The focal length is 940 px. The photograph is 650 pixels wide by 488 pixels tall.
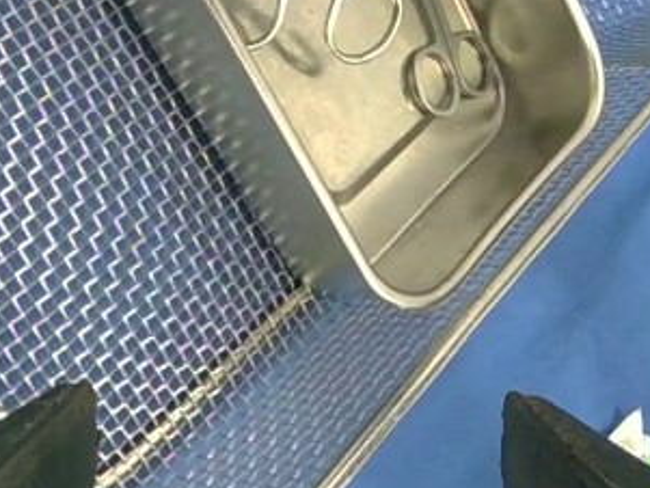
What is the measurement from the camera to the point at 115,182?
0.935ft

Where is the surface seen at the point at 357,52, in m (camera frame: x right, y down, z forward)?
(0.012, -0.071, 0.352)

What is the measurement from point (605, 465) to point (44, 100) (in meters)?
0.21

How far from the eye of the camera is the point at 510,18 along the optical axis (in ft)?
1.28

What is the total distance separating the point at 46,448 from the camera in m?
0.12

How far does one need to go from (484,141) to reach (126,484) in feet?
0.68

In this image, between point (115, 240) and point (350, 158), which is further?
point (350, 158)

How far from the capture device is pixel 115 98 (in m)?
0.29

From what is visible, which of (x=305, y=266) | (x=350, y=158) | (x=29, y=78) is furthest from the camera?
(x=350, y=158)

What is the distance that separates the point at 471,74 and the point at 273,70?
4.18 inches

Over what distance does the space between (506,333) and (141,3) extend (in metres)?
0.21

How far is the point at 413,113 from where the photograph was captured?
0.37 m

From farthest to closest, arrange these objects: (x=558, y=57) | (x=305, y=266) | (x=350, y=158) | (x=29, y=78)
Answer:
(x=558, y=57) → (x=350, y=158) → (x=305, y=266) → (x=29, y=78)

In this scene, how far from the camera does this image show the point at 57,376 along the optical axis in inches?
10.43

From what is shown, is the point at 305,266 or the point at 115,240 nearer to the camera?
the point at 115,240

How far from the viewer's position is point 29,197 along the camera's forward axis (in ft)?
0.87

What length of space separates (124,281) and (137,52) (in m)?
0.07

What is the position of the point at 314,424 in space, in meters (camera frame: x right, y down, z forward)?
(-0.003, 0.053, 0.272)

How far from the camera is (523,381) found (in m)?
0.41

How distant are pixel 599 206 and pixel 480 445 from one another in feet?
0.46

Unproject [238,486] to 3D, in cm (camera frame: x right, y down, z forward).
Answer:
(-2.5, 6.9, 26.1)

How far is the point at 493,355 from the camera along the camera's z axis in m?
0.40

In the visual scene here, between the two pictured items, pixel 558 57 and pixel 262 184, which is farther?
pixel 558 57
